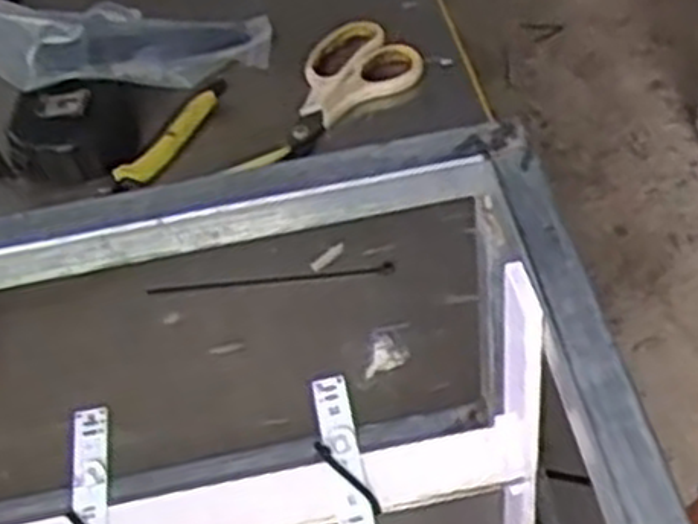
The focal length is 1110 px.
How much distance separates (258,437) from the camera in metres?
0.59

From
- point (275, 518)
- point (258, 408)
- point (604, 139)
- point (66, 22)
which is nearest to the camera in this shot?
point (275, 518)

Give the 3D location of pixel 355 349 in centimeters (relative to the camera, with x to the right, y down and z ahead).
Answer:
(0.4, 4.9, 62.7)

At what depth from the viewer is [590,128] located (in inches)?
72.57

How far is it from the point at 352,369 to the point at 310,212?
20.8 cm

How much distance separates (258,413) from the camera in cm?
60.1

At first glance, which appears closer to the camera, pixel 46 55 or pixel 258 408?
pixel 258 408

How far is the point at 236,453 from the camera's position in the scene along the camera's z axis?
0.57 meters

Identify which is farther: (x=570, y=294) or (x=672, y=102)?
(x=672, y=102)

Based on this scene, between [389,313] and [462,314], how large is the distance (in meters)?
0.04

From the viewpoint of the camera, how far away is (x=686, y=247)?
5.397 feet

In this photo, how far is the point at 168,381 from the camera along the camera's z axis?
619 mm

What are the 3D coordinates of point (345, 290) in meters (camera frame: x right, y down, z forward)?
(-0.002, 0.017, 0.655)

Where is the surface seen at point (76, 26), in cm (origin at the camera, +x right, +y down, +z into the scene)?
(-17.6, -15.3, 73.9)

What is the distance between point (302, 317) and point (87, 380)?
124mm

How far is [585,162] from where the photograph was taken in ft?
5.83

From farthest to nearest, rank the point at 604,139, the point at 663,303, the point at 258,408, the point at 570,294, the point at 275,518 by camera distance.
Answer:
the point at 604,139
the point at 663,303
the point at 258,408
the point at 275,518
the point at 570,294

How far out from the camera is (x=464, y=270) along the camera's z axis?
2.128 ft

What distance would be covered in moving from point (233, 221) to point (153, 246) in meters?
0.03

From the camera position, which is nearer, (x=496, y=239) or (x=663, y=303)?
(x=496, y=239)

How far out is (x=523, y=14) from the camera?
2.01 m

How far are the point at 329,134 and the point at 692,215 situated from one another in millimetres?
1070

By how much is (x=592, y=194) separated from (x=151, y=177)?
1120 mm
